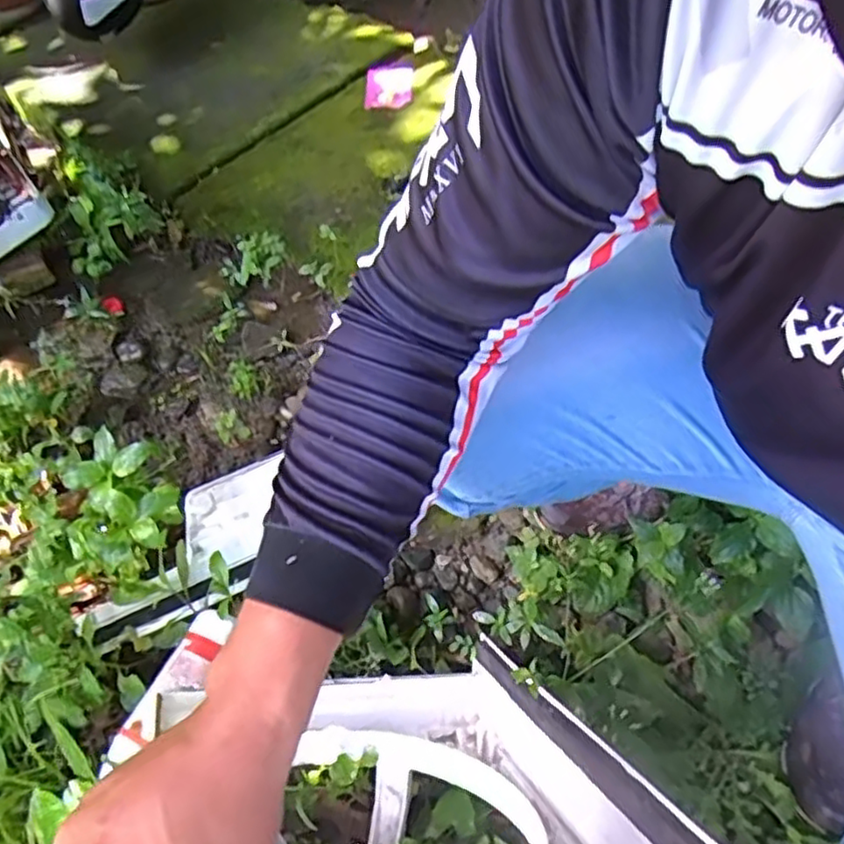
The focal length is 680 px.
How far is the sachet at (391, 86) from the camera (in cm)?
128.0
